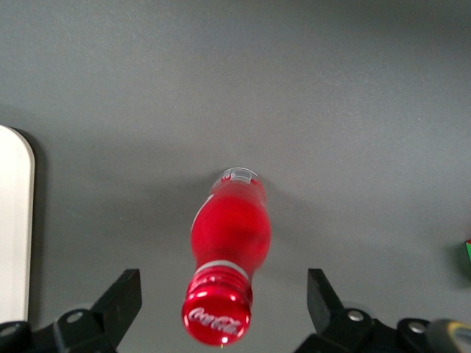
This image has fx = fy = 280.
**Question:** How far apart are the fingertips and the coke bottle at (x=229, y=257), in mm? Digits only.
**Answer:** 28

